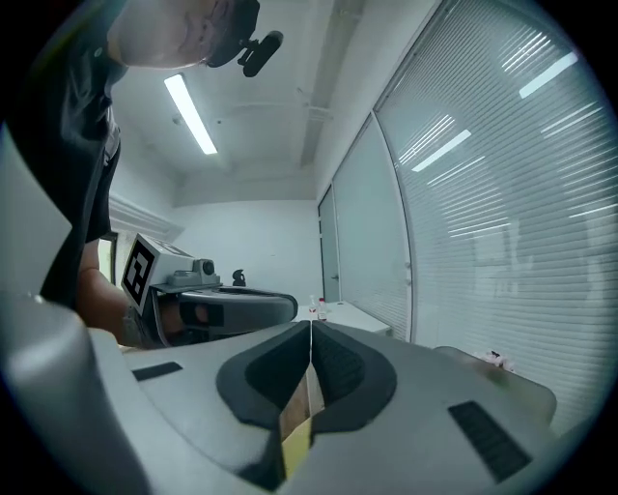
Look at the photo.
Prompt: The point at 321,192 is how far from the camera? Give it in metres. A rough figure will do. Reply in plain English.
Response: From the look of it, the point at 321,192 is 2.5 meters from the camera.

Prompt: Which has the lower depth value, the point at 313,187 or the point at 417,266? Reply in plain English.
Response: Looking at the point at 313,187 and the point at 417,266, what sits nearer the lens is the point at 417,266.

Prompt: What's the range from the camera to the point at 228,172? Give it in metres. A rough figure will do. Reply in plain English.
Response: The depth of the point at 228,172 is 2.6 meters.

